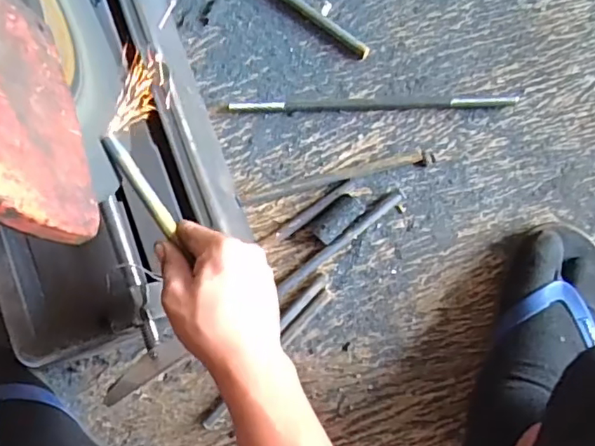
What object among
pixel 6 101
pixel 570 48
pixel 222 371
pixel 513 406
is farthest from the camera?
pixel 570 48

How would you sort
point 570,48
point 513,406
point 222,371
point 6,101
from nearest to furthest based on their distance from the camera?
point 6,101, point 222,371, point 513,406, point 570,48

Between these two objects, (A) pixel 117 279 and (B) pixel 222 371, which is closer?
(B) pixel 222 371

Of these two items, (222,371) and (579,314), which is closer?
(222,371)

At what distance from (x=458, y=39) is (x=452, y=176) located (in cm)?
14.5

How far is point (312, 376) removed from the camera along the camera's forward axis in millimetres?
575

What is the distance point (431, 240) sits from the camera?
22.12 inches

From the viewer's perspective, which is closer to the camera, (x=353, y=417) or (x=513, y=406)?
(x=513, y=406)

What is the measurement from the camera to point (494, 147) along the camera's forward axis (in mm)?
557

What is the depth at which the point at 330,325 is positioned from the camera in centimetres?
57.4

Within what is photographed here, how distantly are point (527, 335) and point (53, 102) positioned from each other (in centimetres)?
41.7

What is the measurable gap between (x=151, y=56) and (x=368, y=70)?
22.7cm

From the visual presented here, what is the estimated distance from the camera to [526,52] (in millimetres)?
561

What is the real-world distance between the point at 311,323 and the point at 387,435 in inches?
5.41

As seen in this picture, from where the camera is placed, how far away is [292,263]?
0.59 m

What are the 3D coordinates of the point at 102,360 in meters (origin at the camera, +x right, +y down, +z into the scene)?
(-0.219, 0.154, 0.612)

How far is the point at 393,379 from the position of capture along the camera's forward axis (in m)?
0.56

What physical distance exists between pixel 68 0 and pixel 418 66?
34.3cm

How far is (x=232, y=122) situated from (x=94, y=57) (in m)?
0.18

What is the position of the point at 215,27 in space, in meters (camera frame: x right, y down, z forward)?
(-0.094, -0.222, 0.620)

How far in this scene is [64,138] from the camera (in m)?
0.31

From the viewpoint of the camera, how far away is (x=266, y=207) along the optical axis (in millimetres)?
596

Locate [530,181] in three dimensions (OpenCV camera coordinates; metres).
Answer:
(0.234, -0.042, 0.549)
